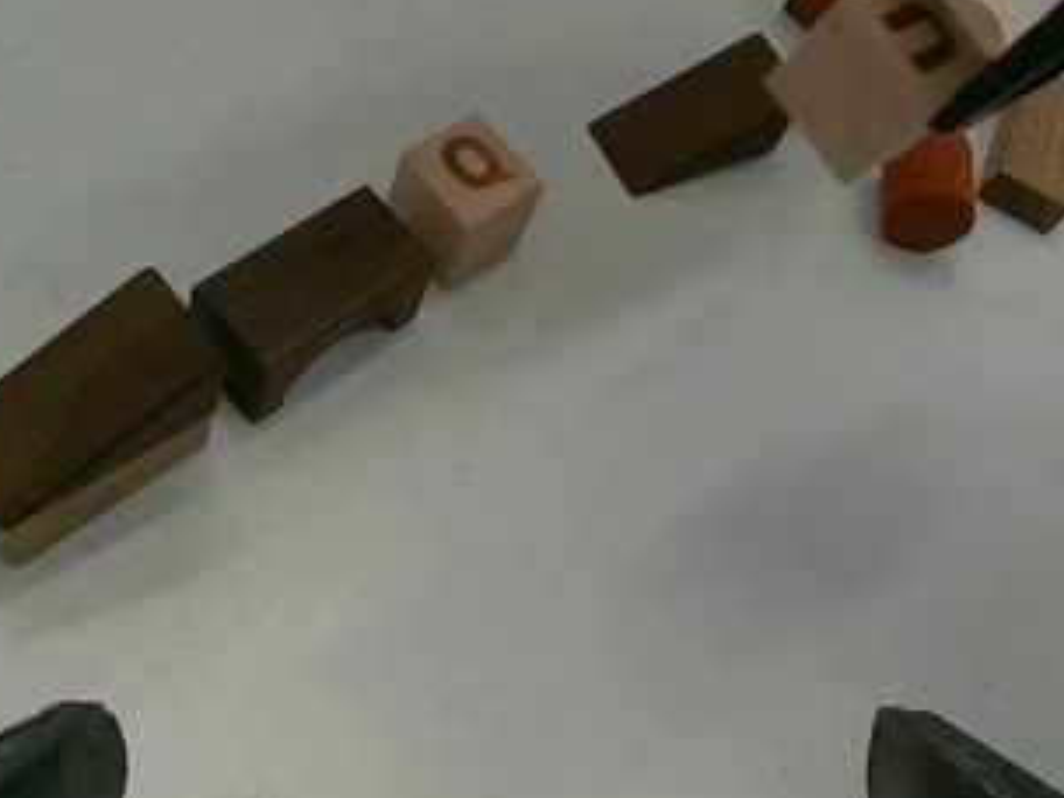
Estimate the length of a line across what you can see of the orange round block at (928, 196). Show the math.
Real span ≈ 2.9 cm
Edge pixels: (880, 196), (974, 196)
Span in pixels = 974 − 880 = 94 px
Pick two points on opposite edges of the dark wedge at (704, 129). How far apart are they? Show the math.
Real span ≈ 3.2 cm
Edge pixels: (676, 78), (725, 167)
Span in pixels = √((725 − 676)² + (167 − 78)²) = 102 px
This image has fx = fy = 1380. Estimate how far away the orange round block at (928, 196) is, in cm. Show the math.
Distance from the camera = focal length × real span / span in pixels = 1380 × 2.9 / 94 = 42.6 cm
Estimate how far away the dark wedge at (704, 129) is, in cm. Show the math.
Distance from the camera = focal length × real span / span in pixels = 1380 × 3.2 / 102 = 43.3 cm
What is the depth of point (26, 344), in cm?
35.7
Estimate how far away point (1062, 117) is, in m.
0.483
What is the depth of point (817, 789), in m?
0.375
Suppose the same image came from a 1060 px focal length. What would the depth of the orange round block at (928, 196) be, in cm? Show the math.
Distance from the camera = focal length × real span / span in pixels = 1060 × 2.9 / 94 = 32.7 cm
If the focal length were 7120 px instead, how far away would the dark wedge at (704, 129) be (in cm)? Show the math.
Distance from the camera = focal length × real span / span in pixels = 7120 × 3.2 / 102 = 223.4 cm
